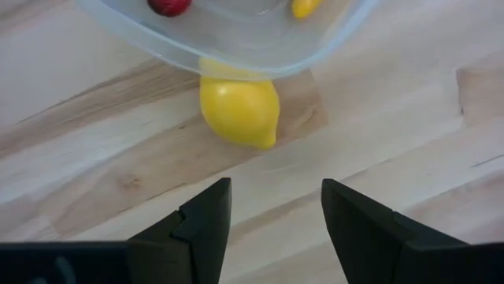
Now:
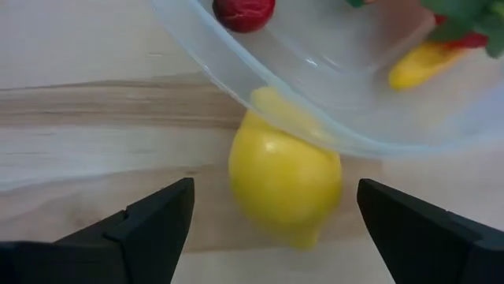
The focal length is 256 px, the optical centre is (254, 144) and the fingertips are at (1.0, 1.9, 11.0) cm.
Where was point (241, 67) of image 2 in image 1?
[178, 49]
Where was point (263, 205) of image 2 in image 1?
[232, 129]
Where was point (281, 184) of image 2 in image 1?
[237, 112]
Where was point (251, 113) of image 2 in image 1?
[202, 74]
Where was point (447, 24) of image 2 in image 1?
out of view
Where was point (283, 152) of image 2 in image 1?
[232, 92]
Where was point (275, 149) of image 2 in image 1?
[226, 92]
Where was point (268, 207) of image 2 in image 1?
[235, 129]
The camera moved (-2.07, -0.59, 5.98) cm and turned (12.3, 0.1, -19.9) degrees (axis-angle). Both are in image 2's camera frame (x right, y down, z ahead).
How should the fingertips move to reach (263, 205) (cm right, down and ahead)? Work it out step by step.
Same point in image 1: (232, 129)
Lens distortion: small
With the camera's turn undone = (232, 129) rotated by (-12.3, -0.1, 19.9) degrees = (228, 176)
Parallax in x = 228 - 263 = -35 px
Pixels from centre = 228 - 254 = -26 px
Depth = (focal length × move right - pixels from centre × move ahead) / parallax = (256 × (-2.07) - (-26) × 5.98) / (-35) = (-529.92 - (-155.48)) / (-35) = -374.44 / (-35) = 10.7 cm
Right of the camera = (x - centre x) × depth / focal length = (263 - 254) × 10.7 / 256 = 0.4 cm
Down from the camera = (y - centre y) × depth / focal length = (205 - 144) × 10.7 / 256 = 2.5 cm
From the fingertips = (right, down, depth) - fingertips = (0.4, 2.5, 10.7) - (1.0, 1.9, 11.0) = (-0.6, 0.6, -0.3) cm
Between the fingers? yes
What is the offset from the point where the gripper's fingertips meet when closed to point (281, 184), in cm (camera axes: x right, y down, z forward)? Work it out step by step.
Same point in image 1: (237, 112)
Lens distortion: small
With the camera's turn undone = (237, 112) rotated by (-12.3, -0.1, 19.9) degrees = (239, 162)
Parallax in x = 239 - 281 = -42 px
Pixels from centre = 239 - 254 = -15 px
Depth = (focal length × move right - pixels from centre × move ahead) / parallax = (256 × (-2.07) - (-15) × 5.98) / (-42) = (-529.92 - (-89.7)) / (-42) = -440.22 / (-42) = 10.5 cm
Right of the camera = (x - centre x) × depth / focal length = (281 - 254) × 10.5 / 256 = 1.1 cm
Down from the camera = (y - centre y) × depth / focal length = (184 - 144) × 10.5 / 256 = 1.6 cm
From the fingertips = (right, down, depth) - fingertips = (1.1, 1.6, 10.5) - (1.0, 1.9, 11.0) = (0.1, -0.3, -0.5) cm
Between the fingers? yes
